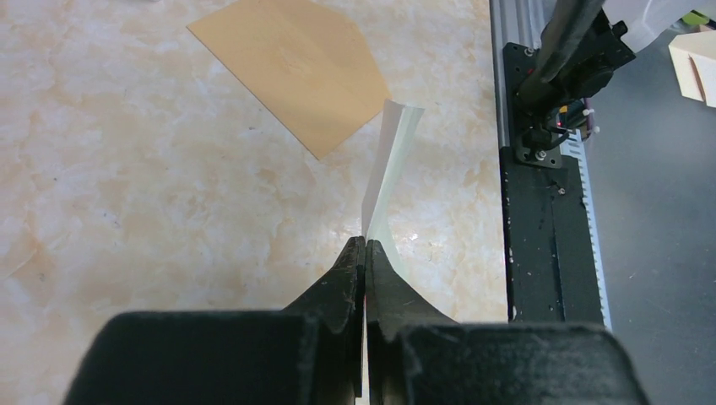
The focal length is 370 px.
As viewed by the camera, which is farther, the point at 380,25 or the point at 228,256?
the point at 380,25

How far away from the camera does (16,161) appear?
1.058 ft

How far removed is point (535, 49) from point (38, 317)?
663 mm

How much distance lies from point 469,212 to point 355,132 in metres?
0.163

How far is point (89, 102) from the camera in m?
0.357

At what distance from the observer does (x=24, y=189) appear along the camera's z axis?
0.317 m

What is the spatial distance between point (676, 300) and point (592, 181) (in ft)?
0.586

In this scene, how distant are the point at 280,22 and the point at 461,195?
12.13 inches

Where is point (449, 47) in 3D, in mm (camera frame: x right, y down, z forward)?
(121, -219, 514)

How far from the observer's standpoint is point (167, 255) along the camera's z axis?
328mm

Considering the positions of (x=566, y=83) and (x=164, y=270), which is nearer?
(x=164, y=270)

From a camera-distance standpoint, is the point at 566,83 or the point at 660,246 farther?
the point at 660,246

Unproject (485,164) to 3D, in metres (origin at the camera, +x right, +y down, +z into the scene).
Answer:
(0.152, -0.047, 0.458)

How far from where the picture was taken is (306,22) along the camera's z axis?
0.462 meters

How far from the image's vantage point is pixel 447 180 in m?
0.435

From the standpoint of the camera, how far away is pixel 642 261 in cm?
46.4

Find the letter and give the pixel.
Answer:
(391, 155)

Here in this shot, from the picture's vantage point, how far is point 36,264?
0.985ft
